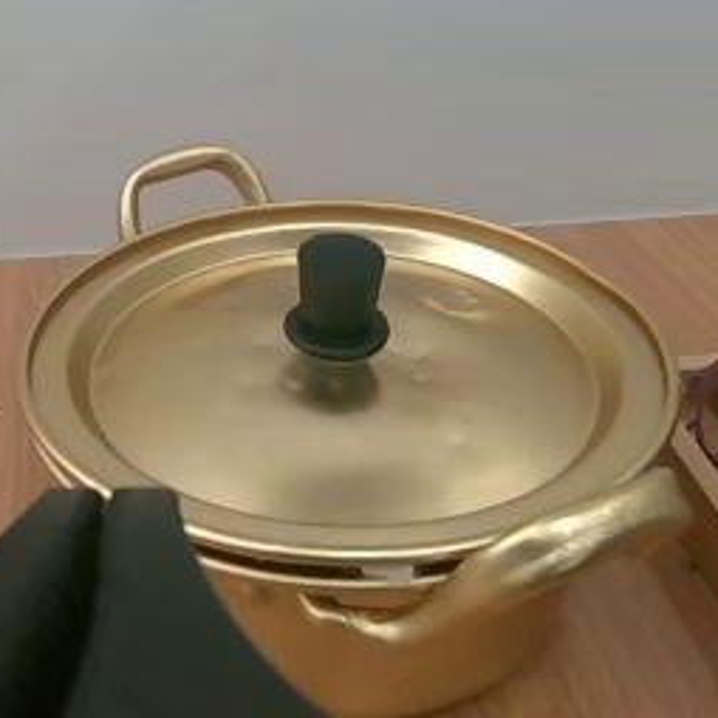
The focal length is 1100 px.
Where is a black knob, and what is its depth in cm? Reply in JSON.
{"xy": [337, 295], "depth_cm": 28.2}
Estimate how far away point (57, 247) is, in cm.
50.4
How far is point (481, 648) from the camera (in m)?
0.263
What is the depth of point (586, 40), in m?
0.477
